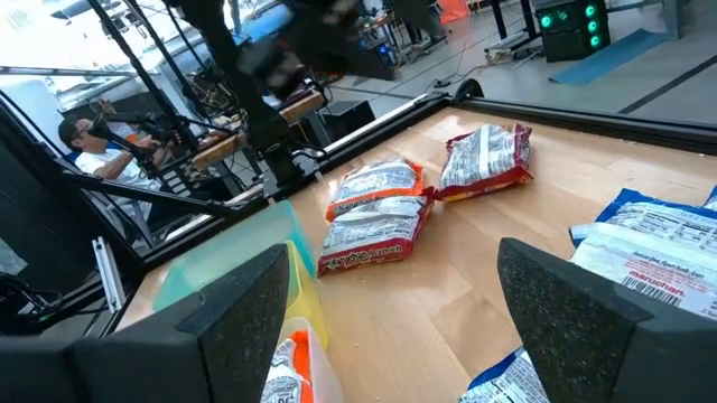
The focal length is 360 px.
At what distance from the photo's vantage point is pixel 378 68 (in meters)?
0.263

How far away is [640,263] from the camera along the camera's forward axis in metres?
0.213

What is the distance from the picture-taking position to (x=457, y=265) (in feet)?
1.129

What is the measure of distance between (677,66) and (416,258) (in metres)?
2.798

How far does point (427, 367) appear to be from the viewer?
26.9 cm

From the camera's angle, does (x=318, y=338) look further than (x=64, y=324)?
No

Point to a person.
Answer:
(84, 134)

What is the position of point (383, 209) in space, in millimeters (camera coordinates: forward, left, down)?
(421, -30, 11)

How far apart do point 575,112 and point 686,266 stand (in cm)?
32.8

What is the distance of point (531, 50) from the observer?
357.8 cm

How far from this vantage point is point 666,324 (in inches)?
2.35

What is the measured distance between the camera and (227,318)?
0.067 metres

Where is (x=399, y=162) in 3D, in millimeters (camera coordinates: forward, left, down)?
(529, -61, -54)

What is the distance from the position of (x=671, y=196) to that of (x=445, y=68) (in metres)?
3.754

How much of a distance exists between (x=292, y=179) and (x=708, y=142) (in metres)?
0.611

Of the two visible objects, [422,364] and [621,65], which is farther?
[621,65]

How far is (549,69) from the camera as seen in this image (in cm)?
304.6

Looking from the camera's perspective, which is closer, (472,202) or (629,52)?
(472,202)
